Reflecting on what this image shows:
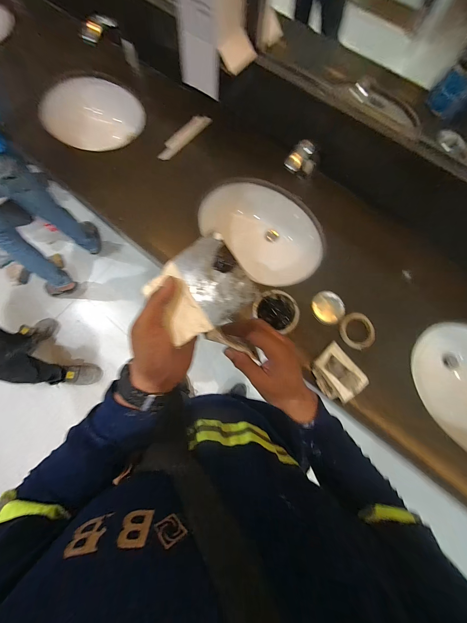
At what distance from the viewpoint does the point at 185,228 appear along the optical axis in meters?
0.909

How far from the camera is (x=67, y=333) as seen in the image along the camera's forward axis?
1.570 metres

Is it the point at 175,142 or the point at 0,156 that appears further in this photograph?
the point at 0,156

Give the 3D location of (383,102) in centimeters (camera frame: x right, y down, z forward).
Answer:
(60.3, -83.8, 94.3)

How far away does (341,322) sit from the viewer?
673mm

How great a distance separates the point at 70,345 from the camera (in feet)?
5.186

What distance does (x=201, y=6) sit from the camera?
0.553 metres

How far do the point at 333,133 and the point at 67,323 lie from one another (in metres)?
1.761

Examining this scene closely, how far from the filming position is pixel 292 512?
0.342 meters

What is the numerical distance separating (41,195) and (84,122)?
1.370ft

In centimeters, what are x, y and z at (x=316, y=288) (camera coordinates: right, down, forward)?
(28.3, -7.8, 79.9)

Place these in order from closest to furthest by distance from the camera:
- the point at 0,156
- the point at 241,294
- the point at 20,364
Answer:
the point at 241,294 → the point at 0,156 → the point at 20,364

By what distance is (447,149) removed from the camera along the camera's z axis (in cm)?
79.0

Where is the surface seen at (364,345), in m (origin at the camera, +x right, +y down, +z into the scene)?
(0.372, 0.097, 0.667)

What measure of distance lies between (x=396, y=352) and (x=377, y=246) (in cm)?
32.2

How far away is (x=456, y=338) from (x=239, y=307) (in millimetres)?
976

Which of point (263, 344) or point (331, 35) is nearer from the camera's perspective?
point (263, 344)

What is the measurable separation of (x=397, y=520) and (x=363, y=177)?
786 millimetres

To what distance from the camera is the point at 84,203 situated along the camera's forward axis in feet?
4.599

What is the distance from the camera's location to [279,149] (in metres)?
0.820

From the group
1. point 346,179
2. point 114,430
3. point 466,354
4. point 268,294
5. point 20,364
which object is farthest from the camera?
point 20,364

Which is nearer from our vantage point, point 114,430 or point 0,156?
point 114,430

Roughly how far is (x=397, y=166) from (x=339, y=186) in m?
0.160
